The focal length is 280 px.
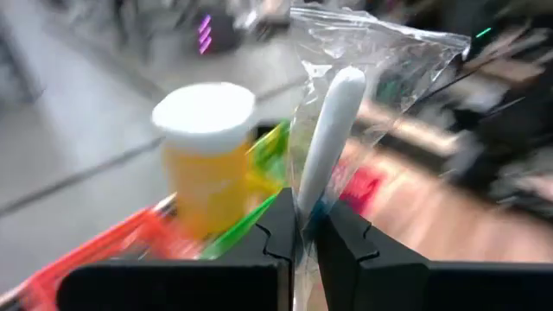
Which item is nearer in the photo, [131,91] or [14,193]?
[14,193]

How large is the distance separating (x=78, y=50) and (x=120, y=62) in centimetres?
70.3

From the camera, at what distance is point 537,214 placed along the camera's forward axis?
0.524m

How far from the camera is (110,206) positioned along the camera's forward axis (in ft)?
5.013

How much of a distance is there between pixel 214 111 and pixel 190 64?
3.484 meters

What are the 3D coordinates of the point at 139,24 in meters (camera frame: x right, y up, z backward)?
(-1.669, 1.599, -3.328)

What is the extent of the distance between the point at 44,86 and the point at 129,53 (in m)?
1.163

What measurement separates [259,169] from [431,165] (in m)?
0.388

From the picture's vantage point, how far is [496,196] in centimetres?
54.8

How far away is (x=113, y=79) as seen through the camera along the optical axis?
9.502 ft

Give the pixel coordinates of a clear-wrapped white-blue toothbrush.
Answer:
(330, 130)

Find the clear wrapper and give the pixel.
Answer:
(304, 200)

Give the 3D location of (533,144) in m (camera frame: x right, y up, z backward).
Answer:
(0.441, 0.023, -0.478)

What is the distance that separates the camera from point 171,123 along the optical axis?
29.3 centimetres

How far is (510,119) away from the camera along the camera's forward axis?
0.485 m

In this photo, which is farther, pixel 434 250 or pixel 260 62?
pixel 260 62

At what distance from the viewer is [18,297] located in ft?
1.087

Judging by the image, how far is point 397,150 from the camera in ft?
2.164

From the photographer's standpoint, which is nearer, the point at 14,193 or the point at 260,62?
the point at 14,193
